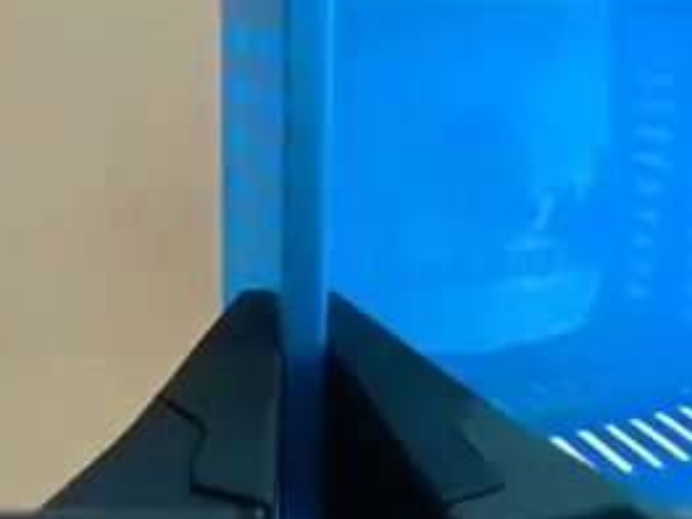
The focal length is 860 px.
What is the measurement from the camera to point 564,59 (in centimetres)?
20.9

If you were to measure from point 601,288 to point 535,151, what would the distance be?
0.039 m

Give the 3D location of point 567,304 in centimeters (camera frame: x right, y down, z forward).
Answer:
(5.3, 1.0, 21.9)

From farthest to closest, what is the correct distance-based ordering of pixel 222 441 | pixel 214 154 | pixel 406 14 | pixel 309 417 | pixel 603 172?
pixel 214 154 → pixel 603 172 → pixel 406 14 → pixel 309 417 → pixel 222 441

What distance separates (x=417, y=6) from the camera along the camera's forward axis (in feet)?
0.624

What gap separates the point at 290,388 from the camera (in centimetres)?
8.9

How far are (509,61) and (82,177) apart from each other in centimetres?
19.8

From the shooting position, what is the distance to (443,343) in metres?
0.206

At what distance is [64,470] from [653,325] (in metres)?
0.219

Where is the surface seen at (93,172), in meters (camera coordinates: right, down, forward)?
(-0.103, -0.035, 0.340)

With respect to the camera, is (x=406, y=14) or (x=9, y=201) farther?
(x=9, y=201)

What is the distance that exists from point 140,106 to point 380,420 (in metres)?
0.303

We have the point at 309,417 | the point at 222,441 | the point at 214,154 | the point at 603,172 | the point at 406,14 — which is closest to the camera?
the point at 222,441

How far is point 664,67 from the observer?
0.721 feet

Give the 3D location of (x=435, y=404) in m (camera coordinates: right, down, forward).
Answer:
(0.008, 0.013, 0.078)

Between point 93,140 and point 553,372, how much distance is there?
21.2 centimetres

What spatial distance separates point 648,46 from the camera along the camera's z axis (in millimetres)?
217

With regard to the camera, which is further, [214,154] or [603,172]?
[214,154]

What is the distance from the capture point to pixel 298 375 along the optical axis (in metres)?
0.089

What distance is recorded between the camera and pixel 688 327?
231 millimetres

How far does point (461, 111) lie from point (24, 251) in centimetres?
19.7

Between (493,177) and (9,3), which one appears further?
(9,3)

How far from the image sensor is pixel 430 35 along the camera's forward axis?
0.193m
